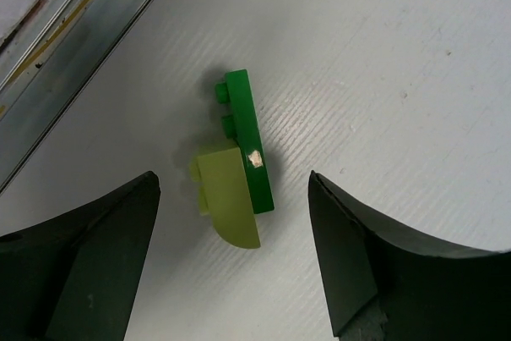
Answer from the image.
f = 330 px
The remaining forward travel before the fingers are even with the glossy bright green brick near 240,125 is 1.4 cm.
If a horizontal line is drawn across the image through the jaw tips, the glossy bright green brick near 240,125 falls above it.
